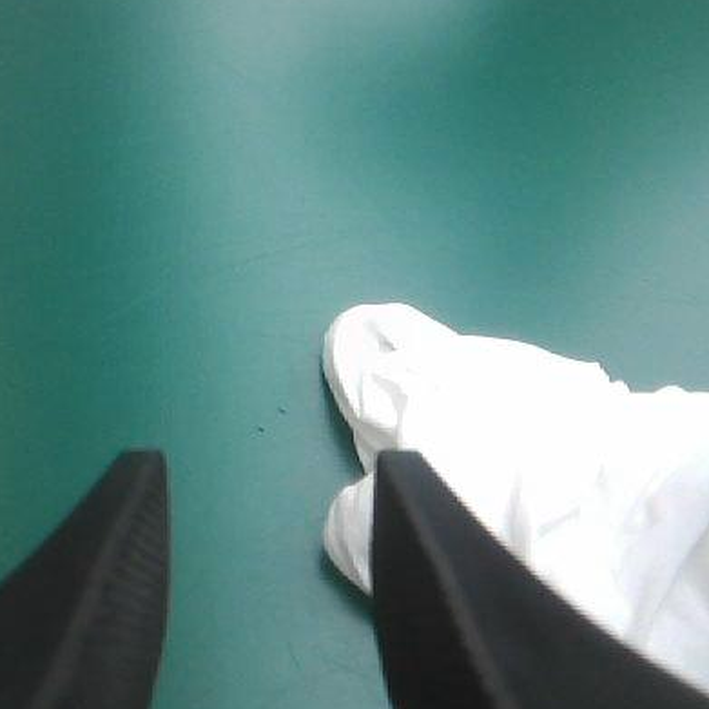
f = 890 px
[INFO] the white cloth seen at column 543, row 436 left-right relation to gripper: right
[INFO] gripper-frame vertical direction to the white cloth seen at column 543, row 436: down
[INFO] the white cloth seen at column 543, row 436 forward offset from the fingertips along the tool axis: 23.5 cm
